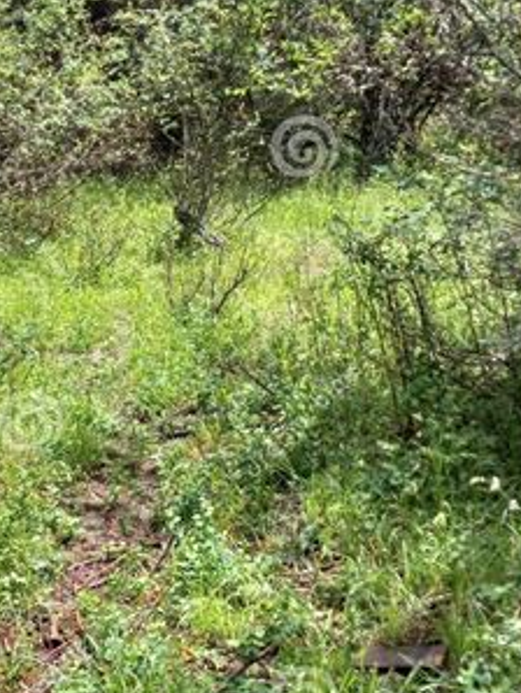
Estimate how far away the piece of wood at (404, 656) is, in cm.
214.1
